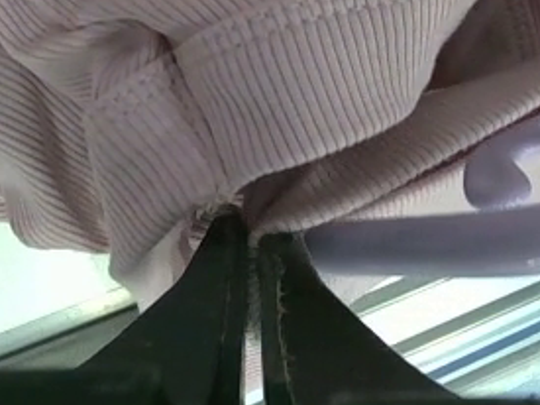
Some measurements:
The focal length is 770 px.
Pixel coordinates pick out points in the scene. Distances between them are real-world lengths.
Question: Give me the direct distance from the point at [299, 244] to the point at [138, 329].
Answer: 41 mm

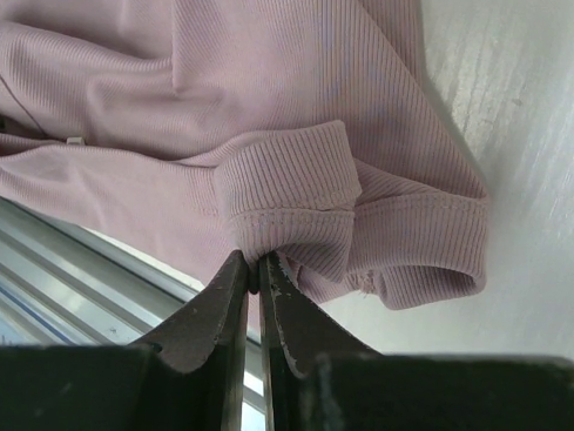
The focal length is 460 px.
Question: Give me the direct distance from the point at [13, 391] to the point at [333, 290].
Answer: 168 mm

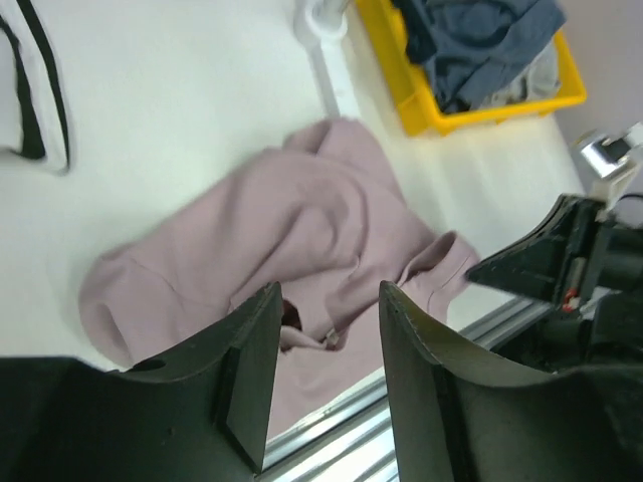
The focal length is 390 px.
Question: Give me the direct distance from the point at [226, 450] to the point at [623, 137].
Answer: 377 mm

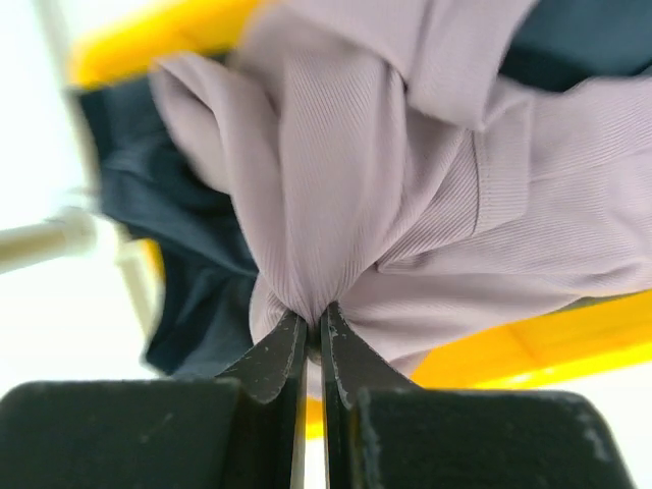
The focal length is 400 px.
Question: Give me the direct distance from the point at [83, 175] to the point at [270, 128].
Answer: 180 mm

